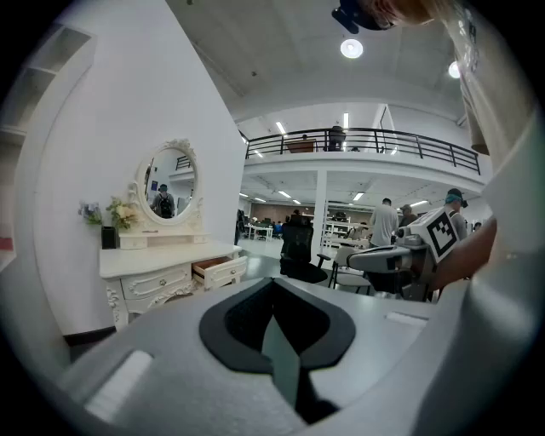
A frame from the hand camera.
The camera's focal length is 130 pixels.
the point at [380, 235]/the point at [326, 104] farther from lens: the point at [326, 104]
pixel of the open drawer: [220, 270]
